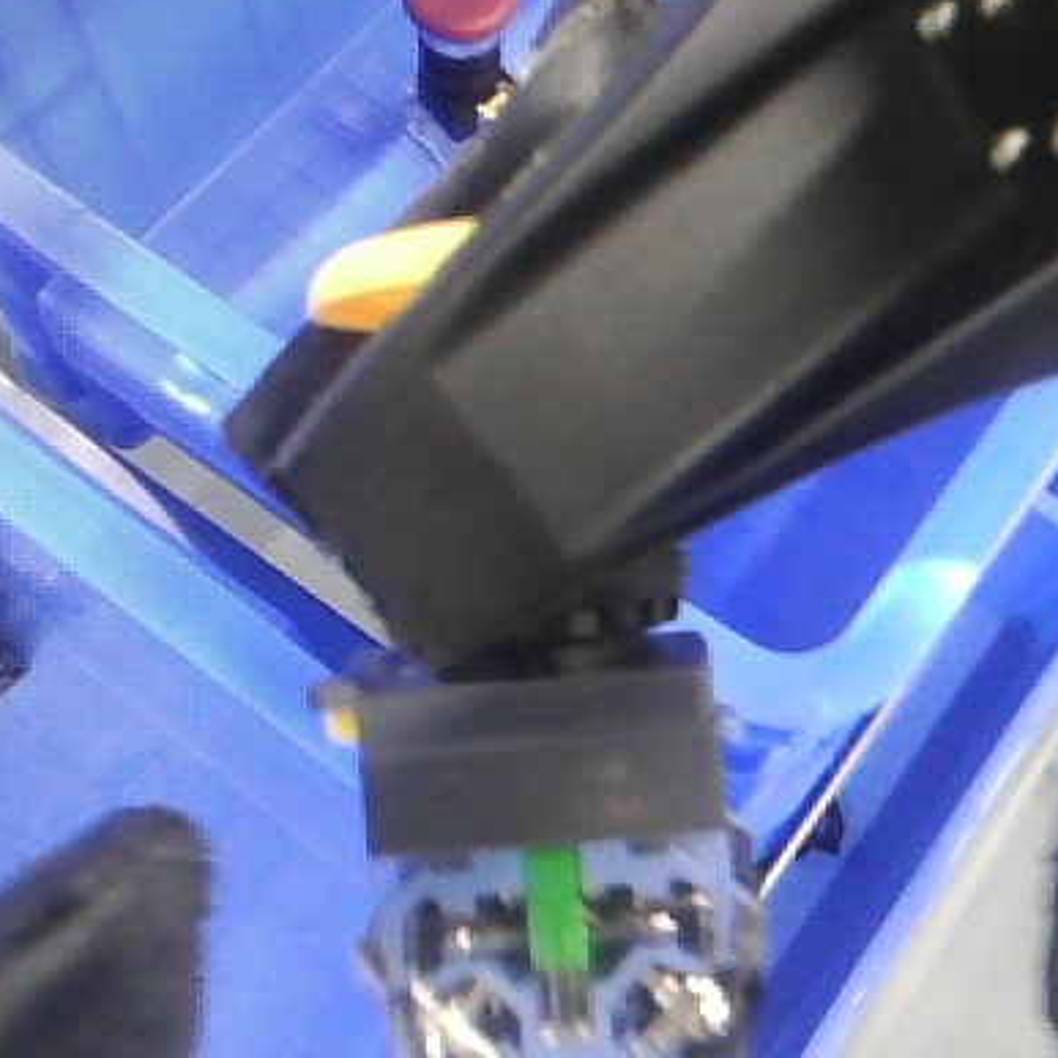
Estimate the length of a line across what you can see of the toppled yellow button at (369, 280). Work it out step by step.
True size ≈ 1.6 cm
Edges: (323, 327), (427, 223)
Size in pixels = sqrt((427 - 323)^2 + (327 - 223)^2) = 147 px
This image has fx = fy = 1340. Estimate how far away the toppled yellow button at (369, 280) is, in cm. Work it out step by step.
Distance from the camera = focal length * true size / size in pixels = 1340 * 1.6 / 147 = 14.6 cm
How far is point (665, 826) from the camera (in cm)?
12.6
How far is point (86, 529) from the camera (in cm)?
29.4
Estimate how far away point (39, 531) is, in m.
0.294
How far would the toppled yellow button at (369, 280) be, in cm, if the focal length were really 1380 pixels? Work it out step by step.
Distance from the camera = focal length * true size / size in pixels = 1380 * 1.6 / 147 = 15.0 cm
